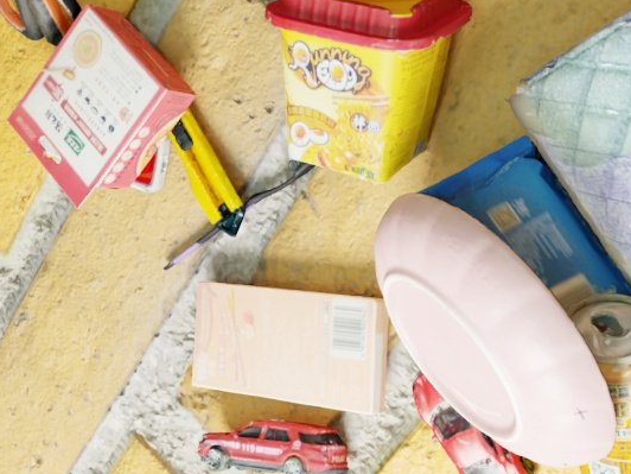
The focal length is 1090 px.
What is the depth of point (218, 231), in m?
0.855
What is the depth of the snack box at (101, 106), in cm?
88.5
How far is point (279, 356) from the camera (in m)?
0.820
